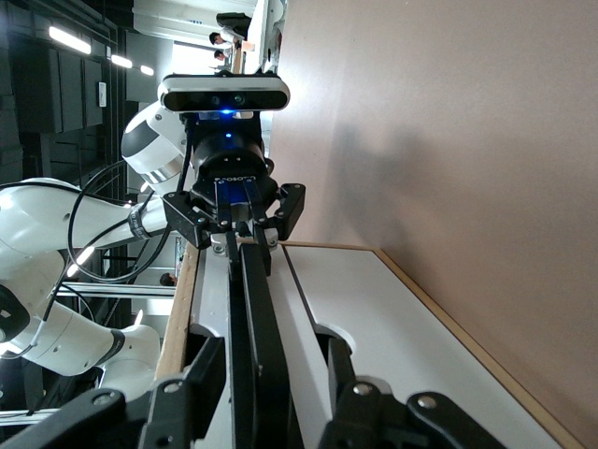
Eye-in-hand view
1. Compute the depth of pixel <175, 132> in camera coordinates. In inches, please. Roughly is fine. Return JSON.
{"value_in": 16}
2. What distance is there between the handle at <252, 309> and pixel <454, 162> in inches? Roughly is fine. Return JSON.
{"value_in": 7}
3. Does pixel <436, 294> appear closer to the camera than the handle at <252, 309> in this picture? Return JSON.
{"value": false}
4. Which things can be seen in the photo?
There are white robot arms, black grippers, a camera, cables, white panels with wooden edges, ceiling lights and people in the background.
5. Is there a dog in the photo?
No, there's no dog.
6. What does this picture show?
A sideways view from a robot's gripper shows another black gripper with a camera on a white robot arm, beside white panels with wooden edges in an indoor workspace.
7. Pixel <454, 162> is it farther from camera than pixel <192, 249>? Return JSON.
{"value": false}
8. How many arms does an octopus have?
An octopus has eight arms.
